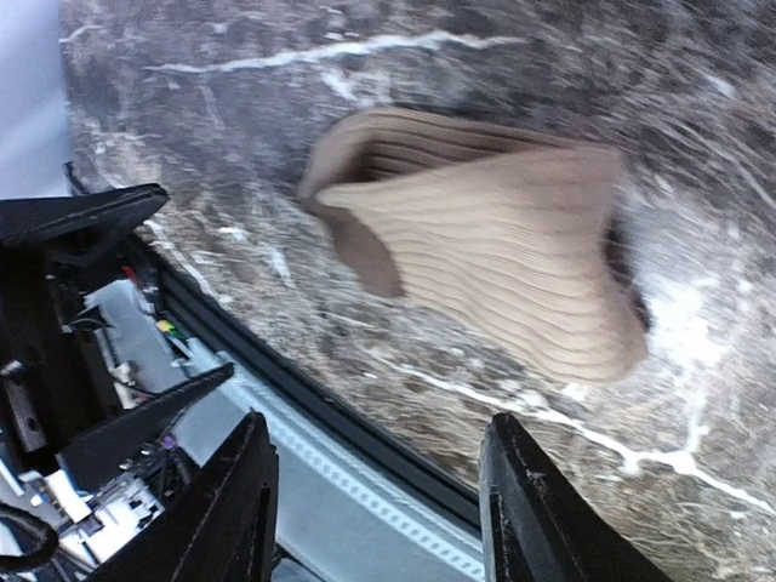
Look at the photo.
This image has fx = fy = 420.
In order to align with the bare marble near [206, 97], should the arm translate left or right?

left

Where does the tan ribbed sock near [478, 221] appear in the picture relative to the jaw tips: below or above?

above

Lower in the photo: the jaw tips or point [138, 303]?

the jaw tips

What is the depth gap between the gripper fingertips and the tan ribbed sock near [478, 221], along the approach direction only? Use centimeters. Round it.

7 cm

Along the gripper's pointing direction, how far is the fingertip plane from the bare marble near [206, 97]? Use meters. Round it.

0.21 m

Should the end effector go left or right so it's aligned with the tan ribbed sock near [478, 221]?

right

